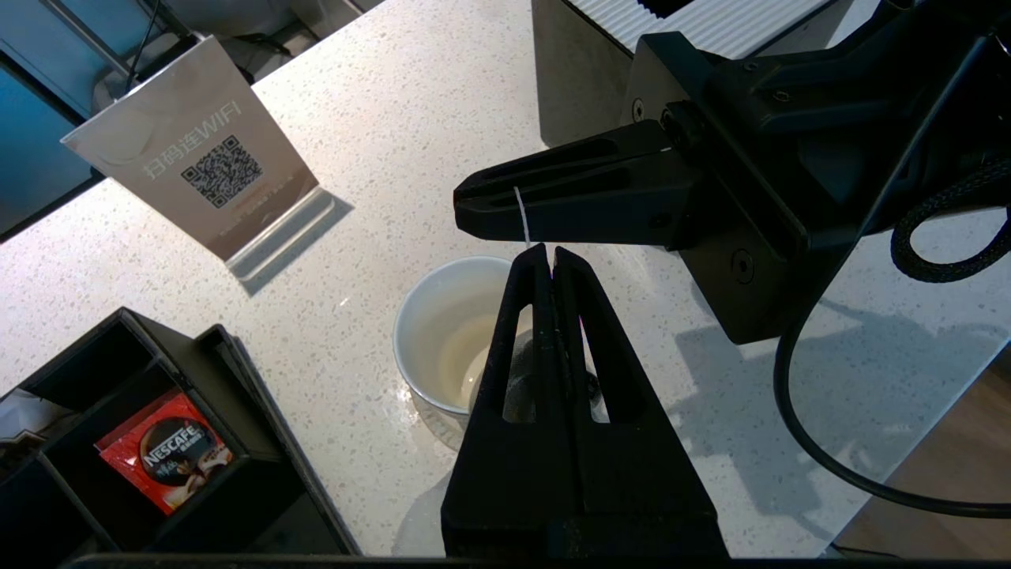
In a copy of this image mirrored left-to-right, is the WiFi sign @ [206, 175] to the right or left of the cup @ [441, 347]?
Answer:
right
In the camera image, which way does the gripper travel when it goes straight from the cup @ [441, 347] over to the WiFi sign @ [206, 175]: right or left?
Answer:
left
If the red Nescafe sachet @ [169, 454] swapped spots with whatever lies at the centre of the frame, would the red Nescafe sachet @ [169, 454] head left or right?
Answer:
right
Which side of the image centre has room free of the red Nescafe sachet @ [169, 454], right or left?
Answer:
right
